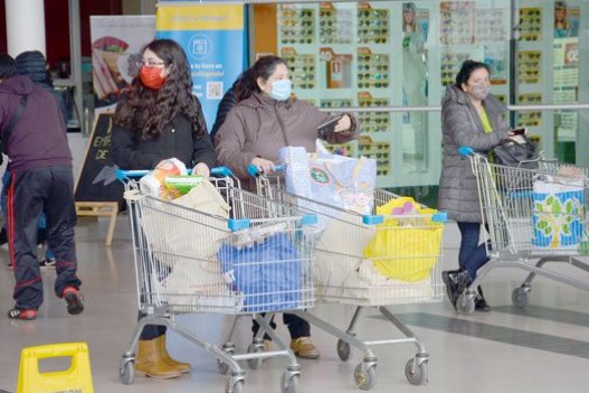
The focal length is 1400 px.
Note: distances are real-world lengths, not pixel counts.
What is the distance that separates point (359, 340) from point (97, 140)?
7.88 m

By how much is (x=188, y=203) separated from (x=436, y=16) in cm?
686

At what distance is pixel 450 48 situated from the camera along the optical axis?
13203mm

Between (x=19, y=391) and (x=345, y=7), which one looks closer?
(x=19, y=391)

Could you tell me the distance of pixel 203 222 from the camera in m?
6.71

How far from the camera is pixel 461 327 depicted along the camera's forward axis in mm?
8768

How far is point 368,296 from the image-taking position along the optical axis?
22.2ft

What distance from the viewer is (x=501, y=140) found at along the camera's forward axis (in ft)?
30.4

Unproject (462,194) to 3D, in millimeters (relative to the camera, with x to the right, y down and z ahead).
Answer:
(1130, -15, 9418)

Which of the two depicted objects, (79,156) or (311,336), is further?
(79,156)

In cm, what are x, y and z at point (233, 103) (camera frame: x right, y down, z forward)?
(-42, -64, 958)

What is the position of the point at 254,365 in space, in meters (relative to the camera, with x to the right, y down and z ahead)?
(-0.22, 0.92, 7.59)

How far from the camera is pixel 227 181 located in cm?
727

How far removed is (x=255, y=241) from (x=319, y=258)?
0.45m

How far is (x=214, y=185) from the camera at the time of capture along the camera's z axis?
761 cm

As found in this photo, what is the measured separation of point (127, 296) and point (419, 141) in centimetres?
400

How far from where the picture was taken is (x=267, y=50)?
1350 centimetres

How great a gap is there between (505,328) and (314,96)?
5.23 meters

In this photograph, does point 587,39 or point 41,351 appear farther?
point 587,39

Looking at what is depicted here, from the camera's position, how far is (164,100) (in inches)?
296

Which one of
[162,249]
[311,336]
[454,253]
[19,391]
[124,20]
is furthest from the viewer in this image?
[124,20]

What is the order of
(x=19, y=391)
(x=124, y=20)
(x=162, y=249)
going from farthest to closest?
(x=124, y=20), (x=162, y=249), (x=19, y=391)

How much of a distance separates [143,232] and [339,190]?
3.35 feet
